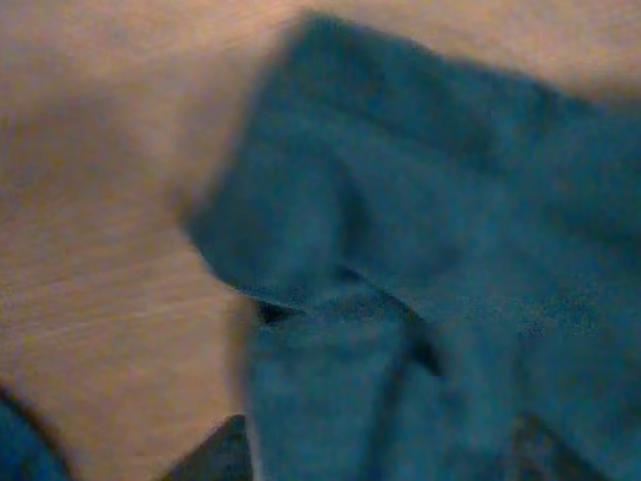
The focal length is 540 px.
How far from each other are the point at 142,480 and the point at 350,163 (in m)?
0.162

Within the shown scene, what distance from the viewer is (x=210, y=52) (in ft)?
0.746

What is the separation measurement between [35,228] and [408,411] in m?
0.178

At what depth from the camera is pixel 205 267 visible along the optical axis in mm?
230

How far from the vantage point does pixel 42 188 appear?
0.817ft

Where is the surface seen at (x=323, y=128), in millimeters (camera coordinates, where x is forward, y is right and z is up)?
(215, 2, 44)

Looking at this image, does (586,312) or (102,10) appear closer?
(586,312)

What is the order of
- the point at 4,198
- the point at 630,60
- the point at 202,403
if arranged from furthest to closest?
1. the point at 4,198
2. the point at 202,403
3. the point at 630,60

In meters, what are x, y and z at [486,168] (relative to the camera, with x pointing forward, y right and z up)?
(0.198, 0.063, 0.027)

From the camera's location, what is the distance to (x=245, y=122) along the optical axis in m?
0.224

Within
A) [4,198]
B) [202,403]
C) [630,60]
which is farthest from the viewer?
[4,198]

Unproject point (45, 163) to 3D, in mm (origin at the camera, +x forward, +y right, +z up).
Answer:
(248, -117, 33)

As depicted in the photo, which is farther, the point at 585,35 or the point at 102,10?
the point at 102,10

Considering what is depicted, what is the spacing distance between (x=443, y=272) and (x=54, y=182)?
17.1cm

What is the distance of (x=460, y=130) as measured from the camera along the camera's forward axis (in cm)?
20.1

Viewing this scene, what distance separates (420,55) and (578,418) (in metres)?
0.149

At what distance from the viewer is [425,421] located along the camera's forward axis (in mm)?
204

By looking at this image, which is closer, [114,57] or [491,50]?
[491,50]

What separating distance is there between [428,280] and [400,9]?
0.343 ft

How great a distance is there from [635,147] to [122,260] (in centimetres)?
20.9

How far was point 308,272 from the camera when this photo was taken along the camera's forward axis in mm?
215

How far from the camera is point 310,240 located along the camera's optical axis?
0.708 ft

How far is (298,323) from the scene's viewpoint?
218mm
